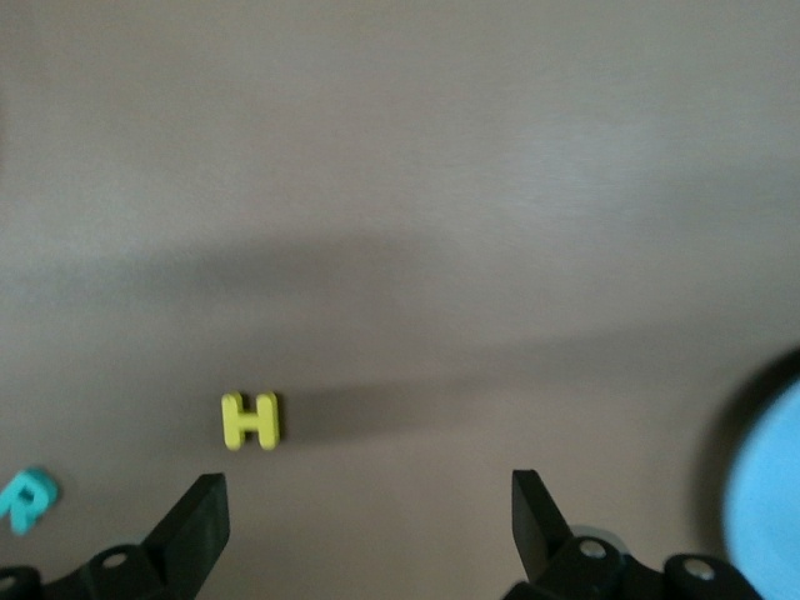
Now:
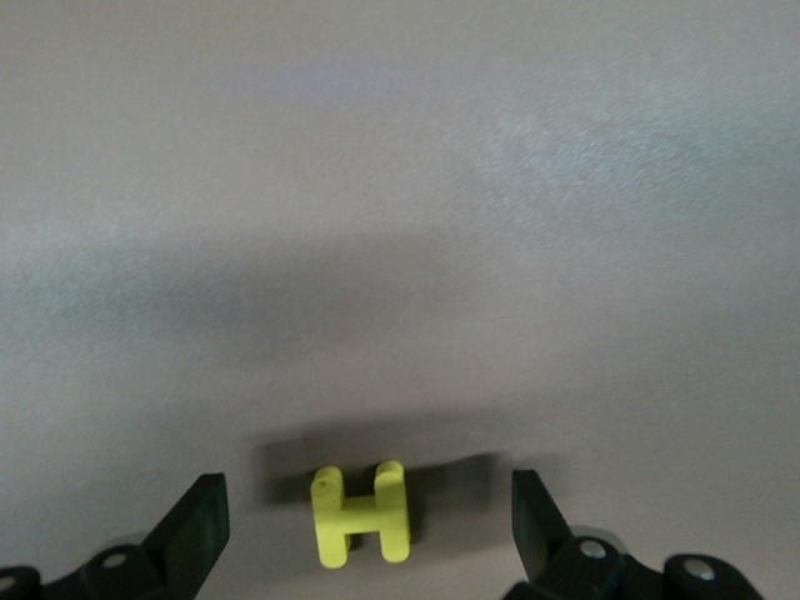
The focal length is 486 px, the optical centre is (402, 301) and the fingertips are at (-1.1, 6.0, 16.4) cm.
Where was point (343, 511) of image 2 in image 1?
[239, 416]
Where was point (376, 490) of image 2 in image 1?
[258, 406]
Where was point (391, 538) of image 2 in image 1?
[265, 435]
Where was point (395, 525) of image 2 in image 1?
[268, 428]
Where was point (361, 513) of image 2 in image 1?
[249, 418]
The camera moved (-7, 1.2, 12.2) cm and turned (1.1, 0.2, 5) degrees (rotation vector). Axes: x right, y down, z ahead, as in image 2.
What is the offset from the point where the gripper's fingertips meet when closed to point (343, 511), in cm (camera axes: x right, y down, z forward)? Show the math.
In image 1: (239, 416)
Lens distortion: small
Without the rotation = (239, 416) rotated by (-1.1, -0.2, -5) degrees = (247, 440)
Parallax in x = 247 − 343 = -96 px
Pixels from centre = 247 − 402 = -155 px
Depth = (focal length × move right − pixels from centre × move ahead) / parallax = (486 × (-7) − (-155) × 12.2) / (-96) = (-3402 − (-1891)) / (-96) = -1511 / (-96) = 15.7 cm
Right of the camera = (x − centre x) × depth / focal length = (343 − 402) × 15.7 / 486 = -1.9 cm
Down from the camera = (y − centre y) × depth / focal length = (511 − 301) × 15.7 / 486 = 6.8 cm
Offset = (right, down, depth) − fingertips = (-1.9, 6.8, 15.7) − (-1.1, 6.0, 16.4) = (-0.8, 0.8, -0.7) cm
Between the fingers? yes
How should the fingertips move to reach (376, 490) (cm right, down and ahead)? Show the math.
In image 1: (258, 406)
Lens distortion: small
Without the rotation = (258, 406) rotated by (-1.1, -0.2, -5) degrees = (266, 428)
Parallax in x = 266 − 376 = -110 px
Pixels from centre = 266 − 402 = -136 px
Depth = (focal length × move right − pixels from centre × move ahead) / parallax = (486 × (-7) − (-136) × 12.2) / (-110) = (-3402 − (-1659.2)) / (-110) = -1742.8 / (-110) = 15.8 cm
Right of the camera = (x − centre x) × depth / focal length = (376 − 402) × 15.8 / 486 = -0.8 cm
Down from the camera = (y − centre y) × depth / focal length = (490 − 301) × 15.8 / 486 = 6.1 cm
Offset = (right, down, depth) − fingertips = (-0.8, 6.1, 15.8) − (-1.1, 6.0, 16.4) = (0.3, 0.1, -0.6) cm
Between the fingers? yes
